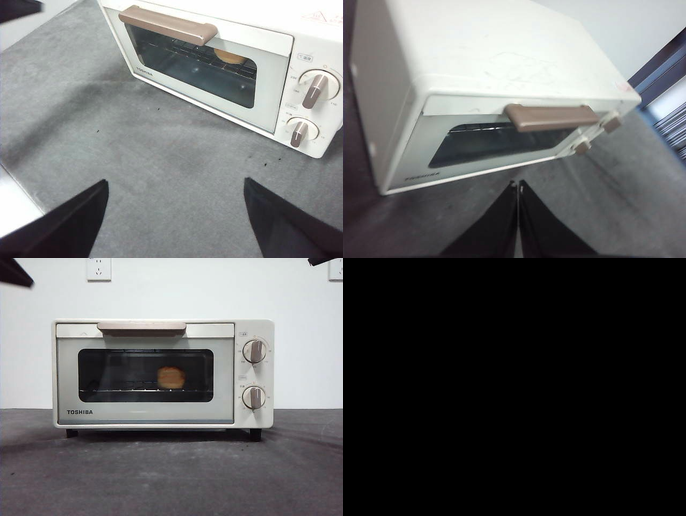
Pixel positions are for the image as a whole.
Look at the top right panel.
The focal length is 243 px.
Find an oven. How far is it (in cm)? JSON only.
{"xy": [504, 60], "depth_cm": 23.9}
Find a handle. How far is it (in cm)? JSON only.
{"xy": [552, 116], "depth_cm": 25.1}
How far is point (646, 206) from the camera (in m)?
0.594
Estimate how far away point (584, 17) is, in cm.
90.5
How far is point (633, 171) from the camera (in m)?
0.662
